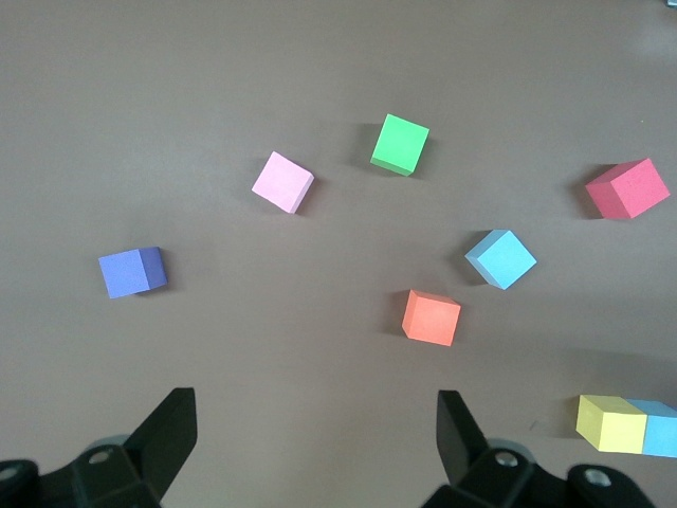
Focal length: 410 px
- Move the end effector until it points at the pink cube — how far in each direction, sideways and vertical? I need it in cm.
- 7.1 cm to the left, 12.9 cm up
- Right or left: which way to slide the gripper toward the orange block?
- right
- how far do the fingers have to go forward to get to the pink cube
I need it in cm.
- around 41.0 cm
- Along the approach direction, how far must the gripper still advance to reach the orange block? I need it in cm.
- around 40.6 cm
